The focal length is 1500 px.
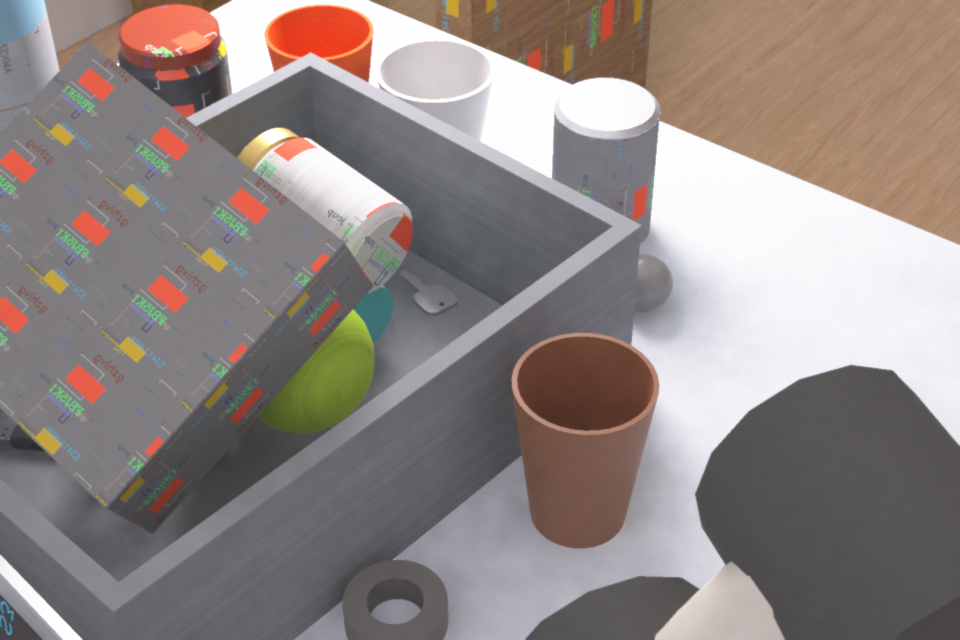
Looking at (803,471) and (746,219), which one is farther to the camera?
(746,219)

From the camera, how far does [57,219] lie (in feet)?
2.693

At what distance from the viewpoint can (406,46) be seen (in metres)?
1.163

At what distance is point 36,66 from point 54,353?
33.3cm

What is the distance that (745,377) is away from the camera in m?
0.996

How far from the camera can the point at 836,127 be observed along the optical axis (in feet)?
9.245

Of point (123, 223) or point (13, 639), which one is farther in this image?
point (123, 223)

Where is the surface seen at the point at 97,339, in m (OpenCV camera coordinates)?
(-0.201, 0.010, 0.790)

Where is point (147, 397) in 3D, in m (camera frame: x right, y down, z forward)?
(-0.171, 0.040, 0.773)

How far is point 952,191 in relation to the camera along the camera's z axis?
8.745 ft

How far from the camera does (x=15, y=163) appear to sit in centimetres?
83.9

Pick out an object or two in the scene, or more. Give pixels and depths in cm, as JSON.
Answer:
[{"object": "key", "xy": [430, 296], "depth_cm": 105.0}]

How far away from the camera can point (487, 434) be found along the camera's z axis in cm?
89.8

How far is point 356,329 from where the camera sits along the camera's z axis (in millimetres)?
860

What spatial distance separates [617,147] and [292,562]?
385mm

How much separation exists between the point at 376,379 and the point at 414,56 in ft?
0.994

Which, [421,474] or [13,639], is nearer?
[13,639]

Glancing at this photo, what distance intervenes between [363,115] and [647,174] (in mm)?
203
